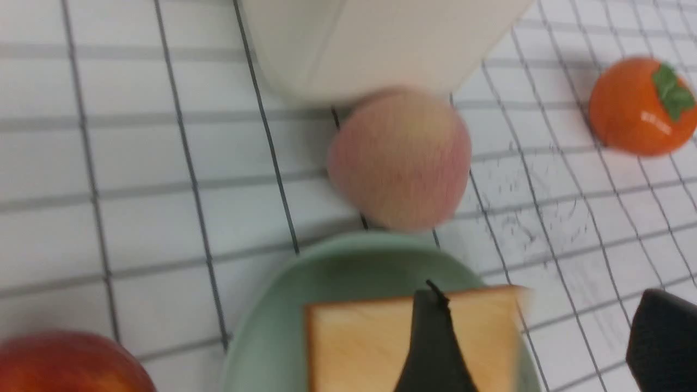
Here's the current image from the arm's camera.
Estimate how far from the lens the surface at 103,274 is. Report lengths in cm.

23.6cm.

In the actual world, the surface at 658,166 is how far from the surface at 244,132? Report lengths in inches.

14.9in.

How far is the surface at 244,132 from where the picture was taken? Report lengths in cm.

29.1cm.

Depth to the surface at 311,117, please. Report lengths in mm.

313mm.

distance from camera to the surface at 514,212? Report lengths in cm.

35.9cm.

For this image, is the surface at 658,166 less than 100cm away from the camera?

Yes.

